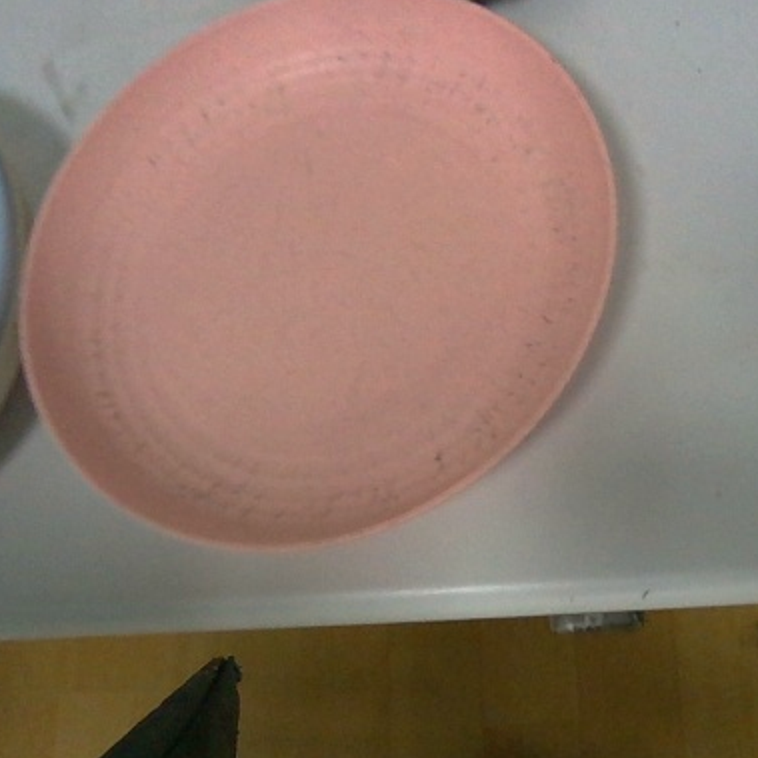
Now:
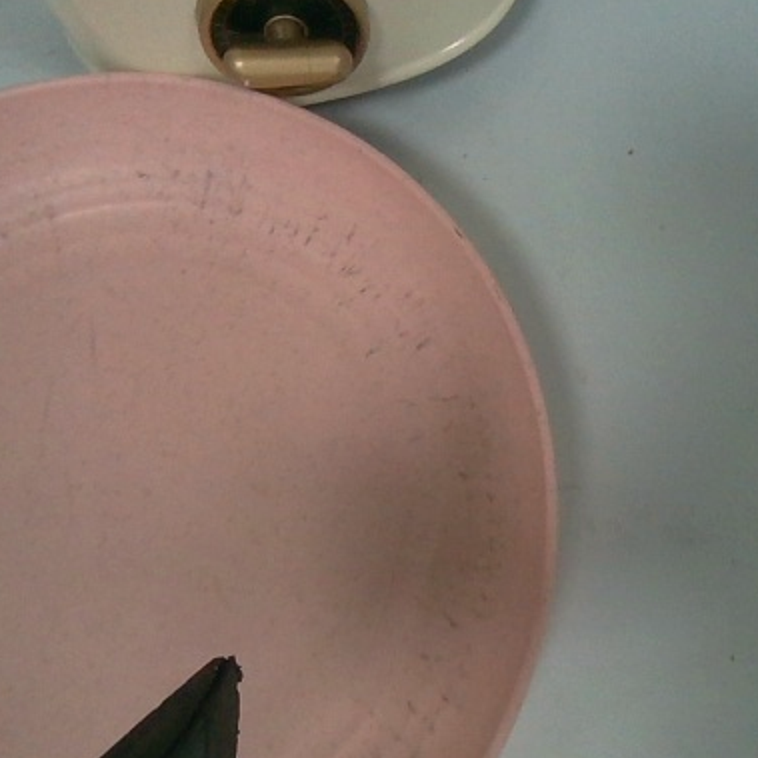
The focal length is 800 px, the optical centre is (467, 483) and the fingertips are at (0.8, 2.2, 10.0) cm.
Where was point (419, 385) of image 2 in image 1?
[526, 177]
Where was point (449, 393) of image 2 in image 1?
[546, 179]
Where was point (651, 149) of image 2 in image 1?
[691, 21]
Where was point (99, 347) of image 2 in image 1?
[313, 168]
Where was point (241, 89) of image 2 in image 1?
out of view
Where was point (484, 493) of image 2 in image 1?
[570, 237]
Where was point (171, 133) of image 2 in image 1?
[362, 26]
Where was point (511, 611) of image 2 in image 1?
[586, 305]
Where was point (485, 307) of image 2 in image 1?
[571, 112]
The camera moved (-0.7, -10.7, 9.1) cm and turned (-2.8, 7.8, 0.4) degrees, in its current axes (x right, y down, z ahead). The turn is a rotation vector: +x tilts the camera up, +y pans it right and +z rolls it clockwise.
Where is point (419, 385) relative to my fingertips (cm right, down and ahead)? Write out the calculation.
Same point in image 1: (526, 177)
Lens distortion: small
Without the rotation = (526, 177) rotated by (2.8, -7.8, -0.4) degrees = (415, 131)
Shift in y = 131 - 385 = -254 px
Pixels from centre = 131 - 483 = -352 px
Depth = (focal length * move down - pixels from centre * move ahead) / shift = (800 * (-10.7) - (-352) * 9.1) / (-254) = (-8560 - (-3203.2)) / (-254) = -5356.8 / (-254) = 21.1 cm
Right of the camera = (x - centre x) * depth / focal length = (419 - 467) * 21.1 / 800 = -1.3 cm
Down from the camera = (y - centre y) * depth / focal length = (385 - 483) * 21.1 / 800 = -2.6 cm
From the fingertips = (right, down, depth) - fingertips = (-1.3, -2.6, 21.1) - (0.8, 2.2, 10.0) = (-2.1, -4.8, 11.1) cm
Between the fingers? no
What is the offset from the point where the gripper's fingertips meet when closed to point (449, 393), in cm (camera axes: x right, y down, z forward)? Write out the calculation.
Same point in image 1: (546, 179)
Lens distortion: small
Without the rotation = (546, 179) rotated by (2.8, -7.8, -0.4) degrees = (435, 134)
Shift in y = 134 - 393 = -259 px
Pixels from centre = 134 - 483 = -349 px
Depth = (focal length * move down - pixels from centre * move ahead) / shift = (800 * (-10.7) - (-349) * 9.1) / (-259) = (-8560 - (-3175.9)) / (-259) = -5384.1 / (-259) = 20.8 cm
Right of the camera = (x - centre x) * depth / focal length = (449 - 467) * 20.8 / 800 = -0.5 cm
Down from the camera = (y - centre y) * depth / focal length = (393 - 483) * 20.8 / 800 = -2.3 cm
From the fingertips = (right, down, depth) - fingertips = (-0.5, -2.3, 20.8) - (0.8, 2.2, 10.0) = (-1.3, -4.5, 10.8) cm
Between the fingers? no
